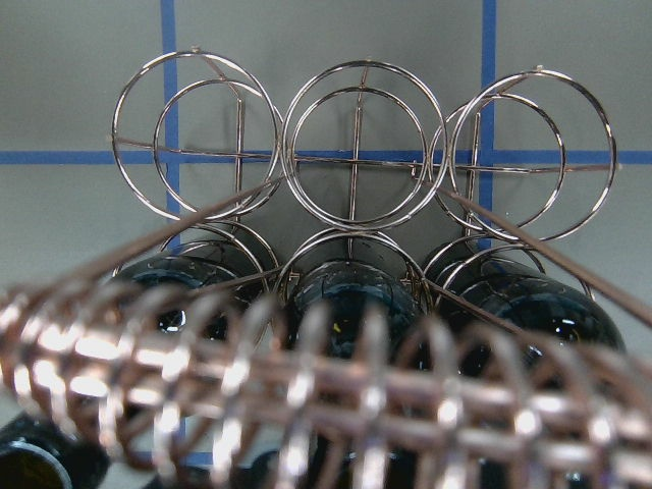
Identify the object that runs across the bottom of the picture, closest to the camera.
It is a blurry metal bar or handle wrapped in a coil of wire.
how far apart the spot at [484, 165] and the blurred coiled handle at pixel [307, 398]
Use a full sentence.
In the real scene, the spot at [484, 165] and the blurred coiled handle at pixel [307, 398] are separated by 287 mm, point to point.
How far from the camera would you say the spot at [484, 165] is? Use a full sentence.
Measured from the camera, the spot at [484, 165] is 352 mm away.
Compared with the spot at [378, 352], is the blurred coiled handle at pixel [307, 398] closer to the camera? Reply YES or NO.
YES
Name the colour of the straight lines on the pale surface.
The lines are blue.
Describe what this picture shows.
A metal wire rack with round rings holds dark, glossy bottle-like objects on a pale surface marked with blue lines, with a blurred coiled metal piece in the foreground.
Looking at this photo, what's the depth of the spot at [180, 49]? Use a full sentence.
The spot at [180, 49] lies at roughly 348 mm from the camera.
